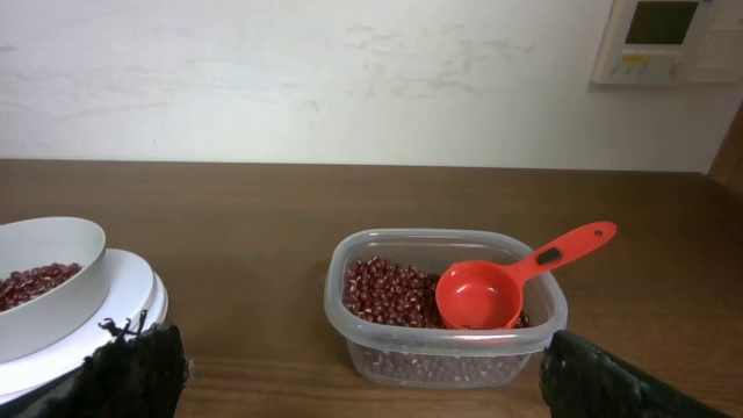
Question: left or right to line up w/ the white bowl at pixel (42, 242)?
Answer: left

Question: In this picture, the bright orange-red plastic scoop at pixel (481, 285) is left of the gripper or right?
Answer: right

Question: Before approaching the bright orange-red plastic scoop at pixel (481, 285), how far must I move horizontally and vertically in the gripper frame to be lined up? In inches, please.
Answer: right 3.4 in; down 4.0 in

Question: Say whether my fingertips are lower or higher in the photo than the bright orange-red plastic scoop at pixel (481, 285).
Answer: lower

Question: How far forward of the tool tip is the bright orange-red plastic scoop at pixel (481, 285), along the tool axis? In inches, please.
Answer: 6.5 in

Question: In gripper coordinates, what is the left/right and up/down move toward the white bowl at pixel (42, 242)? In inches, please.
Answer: left 10.7 in; down 3.3 in

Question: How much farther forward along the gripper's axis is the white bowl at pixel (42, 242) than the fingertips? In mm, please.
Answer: 195 mm

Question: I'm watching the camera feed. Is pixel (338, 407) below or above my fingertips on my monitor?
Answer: below

